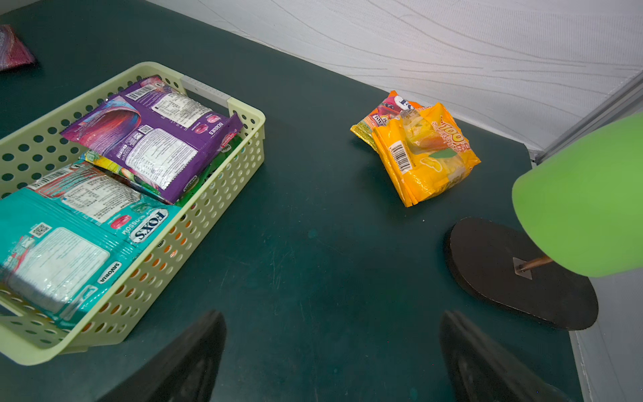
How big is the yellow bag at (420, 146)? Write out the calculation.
Physical size ≈ 14.8 cm
Edge pixels: (400, 113), (446, 189)
Size in the image = √((446 − 400)² + (189 − 113)²) = 89 px
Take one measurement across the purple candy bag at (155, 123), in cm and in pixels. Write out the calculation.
Physical size ≈ 12.8 cm
Edge pixels: (127, 169), (176, 90)
Size in the image = √((176 − 127)² + (169 − 90)²) = 93 px
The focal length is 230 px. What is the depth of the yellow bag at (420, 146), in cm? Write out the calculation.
Depth = focal length × physical size ÷ size in the image = 230 × 14.8 ÷ 89 = 38.2 cm
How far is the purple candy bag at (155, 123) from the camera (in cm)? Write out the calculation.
Depth = focal length × physical size ÷ size in the image = 230 × 12.8 ÷ 93 = 31.7 cm
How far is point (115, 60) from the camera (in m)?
0.46
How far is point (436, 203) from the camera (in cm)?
40.1
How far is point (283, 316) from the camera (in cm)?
27.3
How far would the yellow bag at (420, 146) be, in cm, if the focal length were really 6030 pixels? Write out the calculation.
Depth = focal length × physical size ÷ size in the image = 6030 × 14.8 ÷ 89 = 1002.7 cm
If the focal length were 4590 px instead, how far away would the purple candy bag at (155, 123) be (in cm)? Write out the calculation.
Depth = focal length × physical size ÷ size in the image = 4590 × 12.8 ÷ 93 = 631.7 cm
